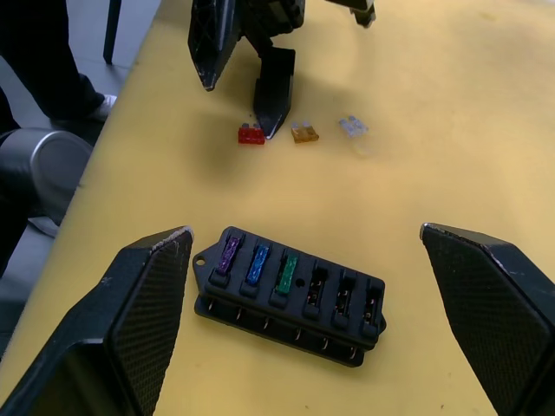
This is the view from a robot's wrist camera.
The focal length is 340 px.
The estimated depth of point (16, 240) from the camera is 33.1 centimetres.
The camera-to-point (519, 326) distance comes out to 6.3 centimetres.
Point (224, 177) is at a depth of 22.1 centimetres.
